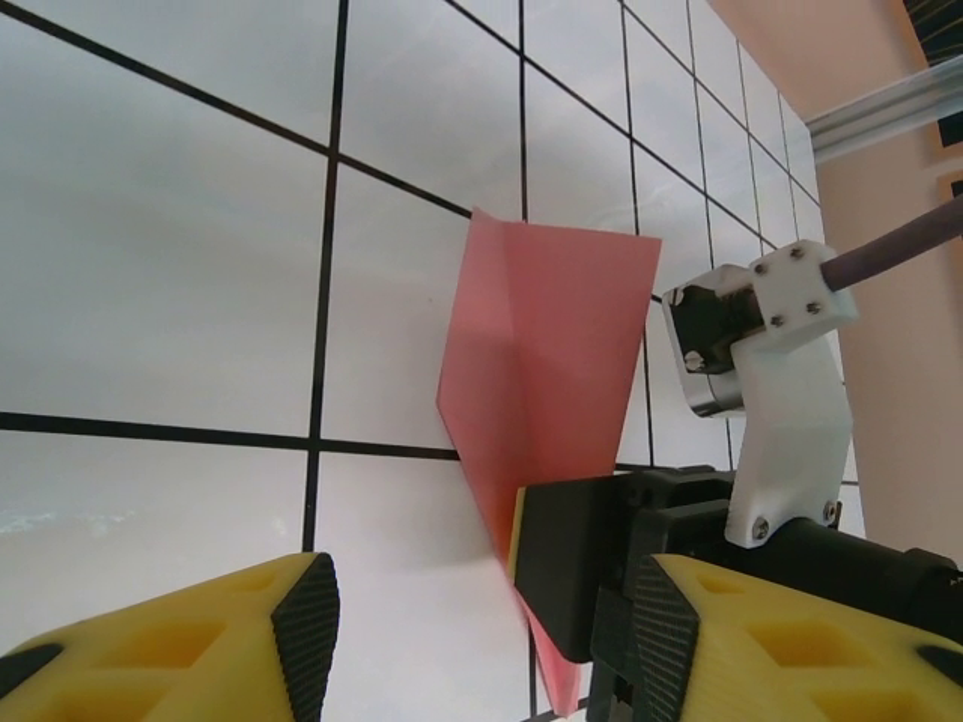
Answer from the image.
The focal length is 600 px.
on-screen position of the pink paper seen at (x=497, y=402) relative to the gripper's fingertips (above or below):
Above.
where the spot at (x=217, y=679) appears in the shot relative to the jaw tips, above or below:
Below.
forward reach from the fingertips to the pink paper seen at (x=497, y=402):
141 millimetres.
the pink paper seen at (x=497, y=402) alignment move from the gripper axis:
5 millimetres right, 49 millimetres down.
